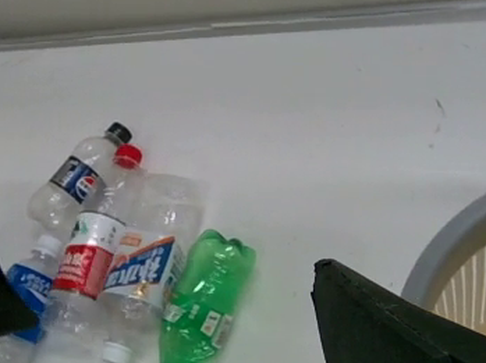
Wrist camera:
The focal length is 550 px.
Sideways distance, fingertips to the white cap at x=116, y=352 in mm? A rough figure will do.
My estimate is 46 mm to the left.

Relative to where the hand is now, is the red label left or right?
My answer: left.

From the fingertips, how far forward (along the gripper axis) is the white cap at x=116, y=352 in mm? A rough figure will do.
Roughly 140 mm ahead of the tips.

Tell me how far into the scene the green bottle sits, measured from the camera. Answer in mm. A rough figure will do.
That's 492 mm.

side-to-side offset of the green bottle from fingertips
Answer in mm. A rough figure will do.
27 mm to the right or so.

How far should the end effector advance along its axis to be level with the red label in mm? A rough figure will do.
Something like 228 mm.

